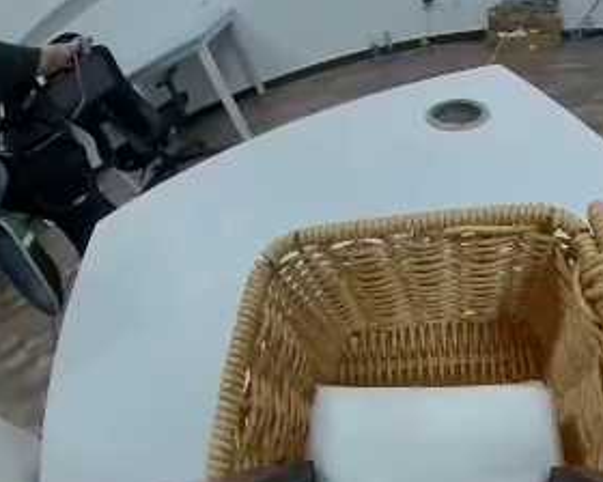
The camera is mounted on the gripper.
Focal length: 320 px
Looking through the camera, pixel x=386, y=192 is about 277 mm away.
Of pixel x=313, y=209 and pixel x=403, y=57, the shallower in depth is pixel x=313, y=209.
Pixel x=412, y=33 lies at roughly 2364 mm from the camera.
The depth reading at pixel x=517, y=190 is 222 mm.
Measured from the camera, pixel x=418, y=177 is 273 mm away.
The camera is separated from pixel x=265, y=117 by 2370 mm.
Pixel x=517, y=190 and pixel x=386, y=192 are 111 mm apart.
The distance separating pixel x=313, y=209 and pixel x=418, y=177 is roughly 97 mm.
